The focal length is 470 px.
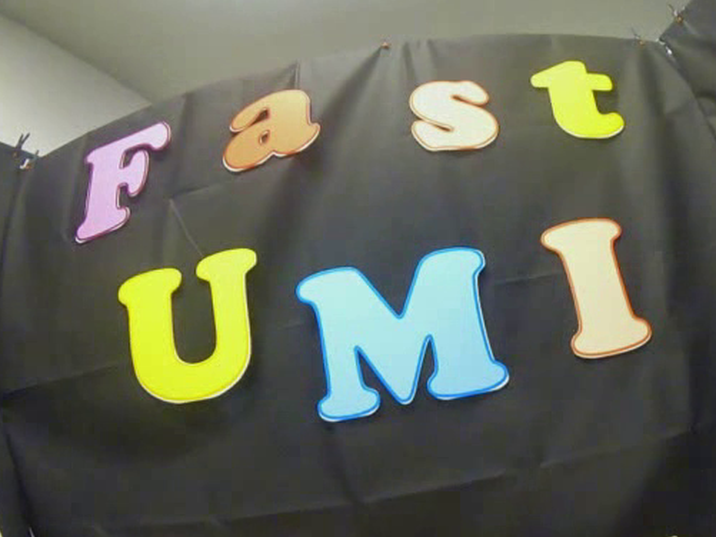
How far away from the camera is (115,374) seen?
0.892m

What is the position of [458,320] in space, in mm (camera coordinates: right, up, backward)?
(180, -106, -815)

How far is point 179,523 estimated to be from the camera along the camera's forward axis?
2.562 ft

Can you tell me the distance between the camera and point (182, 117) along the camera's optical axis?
112.3cm

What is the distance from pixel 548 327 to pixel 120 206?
1.030 metres

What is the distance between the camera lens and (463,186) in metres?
0.920

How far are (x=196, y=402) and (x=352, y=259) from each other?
44.2 cm

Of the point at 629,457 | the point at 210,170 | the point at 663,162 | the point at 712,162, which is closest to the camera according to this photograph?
the point at 629,457

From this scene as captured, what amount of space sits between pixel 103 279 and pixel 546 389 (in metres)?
0.998

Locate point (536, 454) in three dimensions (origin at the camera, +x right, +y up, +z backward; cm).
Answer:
(30.5, -36.7, -69.8)

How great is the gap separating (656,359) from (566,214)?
372 mm

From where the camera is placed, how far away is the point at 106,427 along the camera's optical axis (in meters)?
0.855

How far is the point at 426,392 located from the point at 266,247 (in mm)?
460

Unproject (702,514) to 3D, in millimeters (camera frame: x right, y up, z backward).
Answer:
(623, -499, -555)

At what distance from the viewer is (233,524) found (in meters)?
0.766

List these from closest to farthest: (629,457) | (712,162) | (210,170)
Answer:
(629,457), (712,162), (210,170)

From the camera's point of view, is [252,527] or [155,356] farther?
[155,356]

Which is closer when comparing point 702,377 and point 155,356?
point 702,377

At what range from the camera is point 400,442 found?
759mm

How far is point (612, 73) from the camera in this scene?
1.008 m

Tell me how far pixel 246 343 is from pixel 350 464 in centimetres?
32.9

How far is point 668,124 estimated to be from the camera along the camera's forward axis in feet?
2.881
